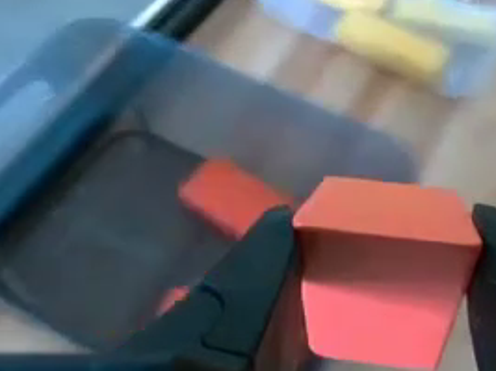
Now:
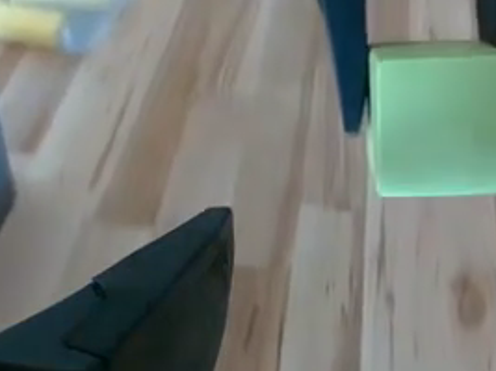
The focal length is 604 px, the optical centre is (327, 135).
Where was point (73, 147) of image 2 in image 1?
hidden
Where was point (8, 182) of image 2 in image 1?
hidden
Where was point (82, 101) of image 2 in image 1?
[456, 162]
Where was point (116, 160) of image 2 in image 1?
hidden
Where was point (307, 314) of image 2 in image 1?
out of view
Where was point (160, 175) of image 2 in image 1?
out of view
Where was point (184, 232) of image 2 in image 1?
on the gripper
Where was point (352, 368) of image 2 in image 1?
out of view
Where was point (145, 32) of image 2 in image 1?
out of view
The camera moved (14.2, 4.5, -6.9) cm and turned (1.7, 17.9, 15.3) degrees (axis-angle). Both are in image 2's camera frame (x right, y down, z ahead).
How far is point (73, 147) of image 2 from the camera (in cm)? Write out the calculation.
Match in image 1: hidden, so can't triangulate
Depth: about 40.3 cm
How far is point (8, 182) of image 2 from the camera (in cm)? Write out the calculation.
Match in image 1: hidden, so can't triangulate
Depth: about 36.2 cm
